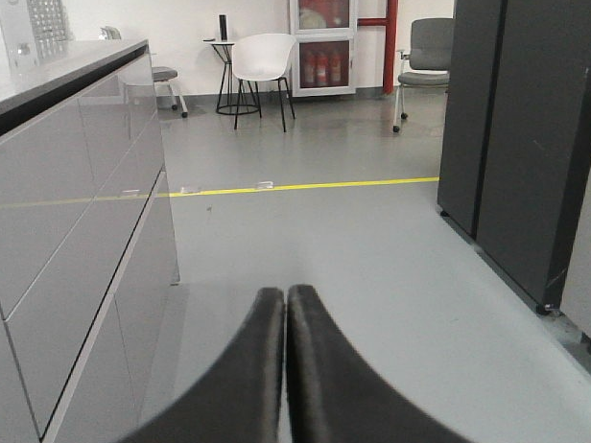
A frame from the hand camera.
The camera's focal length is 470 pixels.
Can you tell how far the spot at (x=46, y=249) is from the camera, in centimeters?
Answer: 66.4cm
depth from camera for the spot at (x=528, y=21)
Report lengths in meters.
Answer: 1.559m
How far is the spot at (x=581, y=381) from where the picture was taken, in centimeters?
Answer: 139.3cm
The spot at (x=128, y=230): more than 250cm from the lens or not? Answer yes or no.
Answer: No
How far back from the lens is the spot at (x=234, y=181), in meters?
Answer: 2.954m
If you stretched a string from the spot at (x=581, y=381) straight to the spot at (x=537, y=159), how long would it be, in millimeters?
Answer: 685mm
